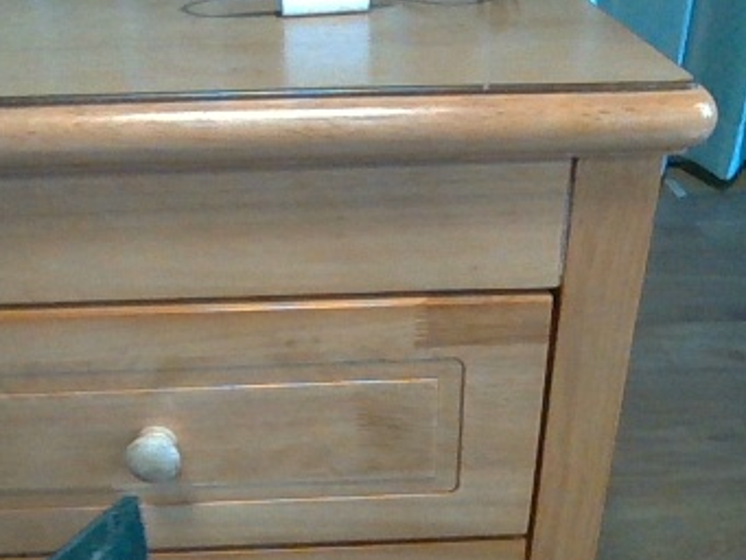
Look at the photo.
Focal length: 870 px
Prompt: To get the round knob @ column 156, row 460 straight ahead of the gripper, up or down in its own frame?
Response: Move down.

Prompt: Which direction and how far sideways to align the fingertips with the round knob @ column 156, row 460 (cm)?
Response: Just about 10.6 centimetres left.

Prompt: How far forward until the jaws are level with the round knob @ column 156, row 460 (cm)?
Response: 23.7 centimetres.

